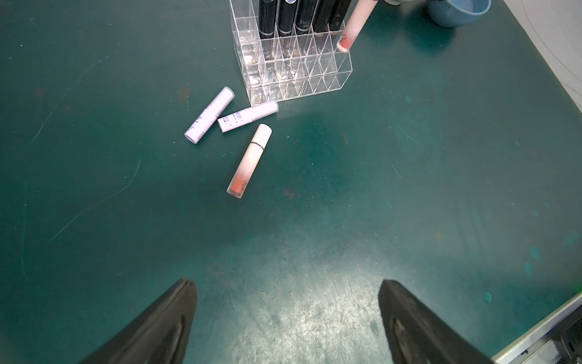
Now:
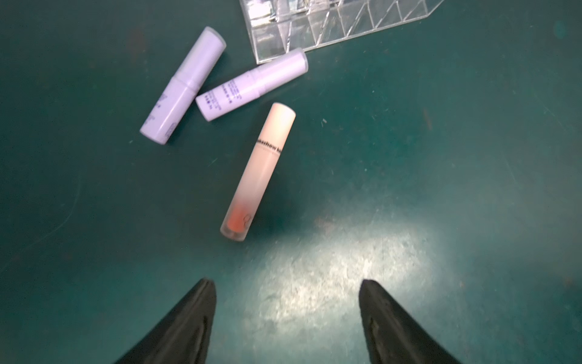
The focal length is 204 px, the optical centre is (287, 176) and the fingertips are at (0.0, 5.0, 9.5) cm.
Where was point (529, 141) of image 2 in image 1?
[402, 153]
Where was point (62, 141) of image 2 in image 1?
[132, 140]
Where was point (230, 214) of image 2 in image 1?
[233, 181]
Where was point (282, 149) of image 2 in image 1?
[264, 148]
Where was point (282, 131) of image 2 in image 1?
[265, 138]
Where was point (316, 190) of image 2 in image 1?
[284, 173]
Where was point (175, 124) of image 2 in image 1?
[203, 133]
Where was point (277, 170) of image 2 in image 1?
[261, 161]
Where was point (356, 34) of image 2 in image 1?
[304, 95]
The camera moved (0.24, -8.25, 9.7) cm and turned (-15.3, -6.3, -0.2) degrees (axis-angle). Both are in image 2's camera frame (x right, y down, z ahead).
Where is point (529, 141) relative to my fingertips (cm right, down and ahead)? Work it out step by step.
Same point in image 1: (402, 153)
Lens distortion: small
Corrected for the turn = (402, 153) rotated by (15.3, 6.3, 0.2) degrees = (444, 91)
Disparity in x = 444 - 529 = -85 px
Pixels from centre = 444 - 287 = 157 px
Depth = (focal length * move right - pixels from centre * move ahead) / disparity = (204 * 0.24 - 157 * 9.7) / (-85) = (48.96 - 1522.9) / (-85) = -1473.94 / (-85) = 17.3 cm
Right of the camera: about 20.6 cm
Down from the camera: about -2.7 cm
From the fingertips = (right, down, depth) - fingertips = (20.6, -2.7, 17.3) - (0.0, 5.0, 9.5) = (20.6, -7.7, 7.8) cm
Between the fingers? no
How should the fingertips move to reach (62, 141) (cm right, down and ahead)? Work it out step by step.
Same point in image 1: (132, 140)
Lens distortion: small
Corrected for the turn = (132, 140) rotated by (15.3, 6.3, 0.2) degrees = (154, 84)
Disparity in x = 154 - 62 = 92 px
Pixels from centre = 154 - 287 = -133 px
Depth = (focal length * move right - pixels from centre * move ahead) / disparity = (204 * 0.24 - (-133) * 9.7) / 92 = (48.96 - (-1290.1)) / 92 = 1339.06 / 92 = 14.6 cm
Right of the camera: about -16.2 cm
Down from the camera: about -2.3 cm
From the fingertips = (right, down, depth) - fingertips = (-16.2, -2.3, 14.6) - (0.0, 5.0, 9.5) = (-16.2, -7.3, 5.1) cm
Between the fingers? no
